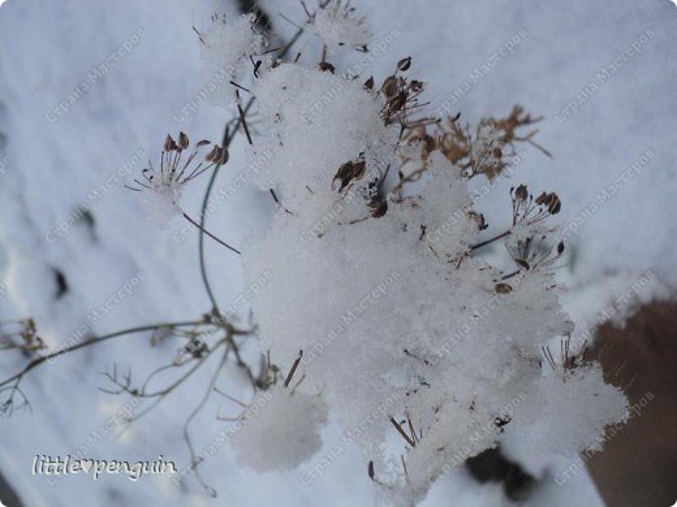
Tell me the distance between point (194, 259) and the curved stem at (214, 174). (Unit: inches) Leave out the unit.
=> 1
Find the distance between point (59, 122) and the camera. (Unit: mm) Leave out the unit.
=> 262
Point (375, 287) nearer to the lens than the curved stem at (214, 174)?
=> Yep.
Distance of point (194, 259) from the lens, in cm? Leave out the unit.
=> 26
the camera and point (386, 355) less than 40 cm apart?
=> Yep.
